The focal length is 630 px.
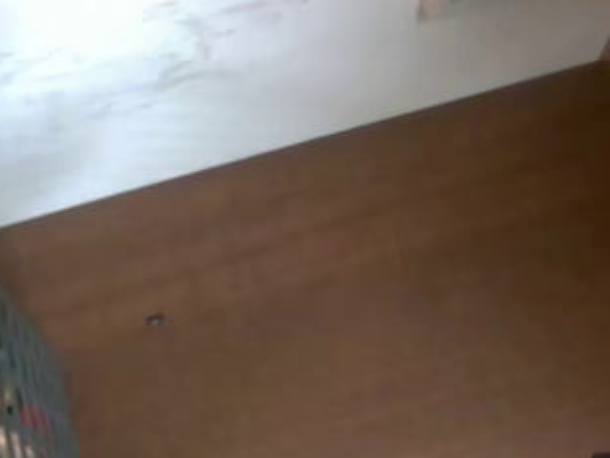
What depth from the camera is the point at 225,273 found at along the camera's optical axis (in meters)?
0.594

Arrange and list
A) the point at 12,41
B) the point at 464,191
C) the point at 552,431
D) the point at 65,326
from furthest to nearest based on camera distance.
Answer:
1. the point at 464,191
2. the point at 65,326
3. the point at 552,431
4. the point at 12,41

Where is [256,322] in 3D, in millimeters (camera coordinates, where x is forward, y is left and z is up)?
(571, 45, -85)

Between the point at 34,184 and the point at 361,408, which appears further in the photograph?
the point at 34,184

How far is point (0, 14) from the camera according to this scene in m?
0.420

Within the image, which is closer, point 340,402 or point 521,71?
point 340,402

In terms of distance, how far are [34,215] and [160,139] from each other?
0.528ft

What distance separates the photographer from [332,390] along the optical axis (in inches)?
21.29

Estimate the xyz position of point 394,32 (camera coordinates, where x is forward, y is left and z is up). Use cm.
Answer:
(56.3, -7.7, 17.1)

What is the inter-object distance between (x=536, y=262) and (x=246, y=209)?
10.93 inches

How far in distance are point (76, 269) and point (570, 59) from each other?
1.797 feet

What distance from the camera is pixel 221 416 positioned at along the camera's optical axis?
531mm

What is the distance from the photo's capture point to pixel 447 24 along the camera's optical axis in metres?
0.575

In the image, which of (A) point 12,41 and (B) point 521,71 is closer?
(A) point 12,41

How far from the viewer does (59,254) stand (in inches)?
23.90

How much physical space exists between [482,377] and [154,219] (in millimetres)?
339

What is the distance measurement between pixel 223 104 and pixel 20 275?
258 mm

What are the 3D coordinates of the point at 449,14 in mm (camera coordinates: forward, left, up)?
(565, -124, 186)

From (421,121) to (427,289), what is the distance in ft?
0.625

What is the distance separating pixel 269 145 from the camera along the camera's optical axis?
649mm

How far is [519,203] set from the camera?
2.052ft

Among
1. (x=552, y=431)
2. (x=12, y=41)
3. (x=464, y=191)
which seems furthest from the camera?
(x=464, y=191)

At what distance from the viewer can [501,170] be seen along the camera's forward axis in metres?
0.644
